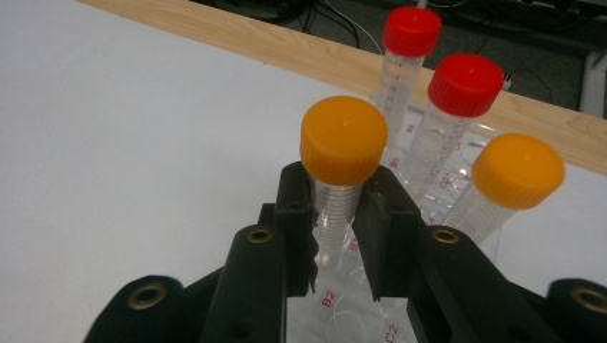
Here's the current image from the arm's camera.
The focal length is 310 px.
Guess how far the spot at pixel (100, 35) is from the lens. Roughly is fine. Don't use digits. Thirty-four centimetres
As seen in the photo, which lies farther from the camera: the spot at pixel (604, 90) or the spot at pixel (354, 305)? The spot at pixel (604, 90)
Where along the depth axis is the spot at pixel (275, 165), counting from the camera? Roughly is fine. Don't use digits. Twenty-four centimetres
